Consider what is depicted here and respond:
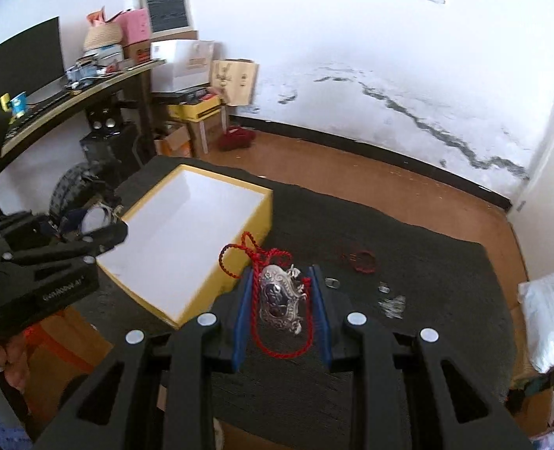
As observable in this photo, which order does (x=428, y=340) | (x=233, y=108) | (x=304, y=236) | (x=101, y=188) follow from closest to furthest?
(x=428, y=340) → (x=101, y=188) → (x=304, y=236) → (x=233, y=108)

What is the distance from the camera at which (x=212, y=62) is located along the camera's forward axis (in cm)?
140.5

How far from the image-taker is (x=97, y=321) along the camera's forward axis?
0.359 m

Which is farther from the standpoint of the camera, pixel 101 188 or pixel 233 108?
pixel 233 108

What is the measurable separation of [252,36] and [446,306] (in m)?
1.819

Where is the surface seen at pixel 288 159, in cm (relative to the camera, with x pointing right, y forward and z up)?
(7.8, 155.9, 43.4)

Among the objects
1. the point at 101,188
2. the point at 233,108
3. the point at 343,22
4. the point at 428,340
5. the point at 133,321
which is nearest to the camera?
the point at 428,340

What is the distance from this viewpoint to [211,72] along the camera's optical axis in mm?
1461

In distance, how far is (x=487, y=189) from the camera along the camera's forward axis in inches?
51.29

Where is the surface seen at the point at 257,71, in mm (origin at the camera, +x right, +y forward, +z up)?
(-145, 1476, 1107)

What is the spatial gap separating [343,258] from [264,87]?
1.527m

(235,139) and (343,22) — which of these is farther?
(235,139)

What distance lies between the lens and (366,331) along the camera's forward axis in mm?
72

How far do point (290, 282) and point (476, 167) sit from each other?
1889 mm

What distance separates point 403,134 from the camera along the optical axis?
4.577ft

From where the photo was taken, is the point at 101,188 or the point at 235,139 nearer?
the point at 101,188

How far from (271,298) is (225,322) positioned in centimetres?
3.8

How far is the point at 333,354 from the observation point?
0.067 m

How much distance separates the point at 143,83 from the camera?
837mm

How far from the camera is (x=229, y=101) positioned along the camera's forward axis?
1.516 meters

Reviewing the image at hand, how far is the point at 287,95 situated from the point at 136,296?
1.628 meters

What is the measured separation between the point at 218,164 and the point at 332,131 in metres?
0.834

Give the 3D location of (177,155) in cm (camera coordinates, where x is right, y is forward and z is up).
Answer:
(-61.0, 134.0, 42.3)
